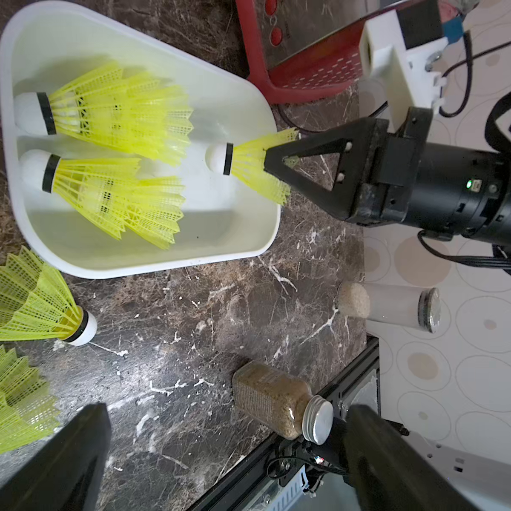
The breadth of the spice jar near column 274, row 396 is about 2.4 inches.
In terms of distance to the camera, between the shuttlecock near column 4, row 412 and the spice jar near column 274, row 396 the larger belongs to the spice jar.
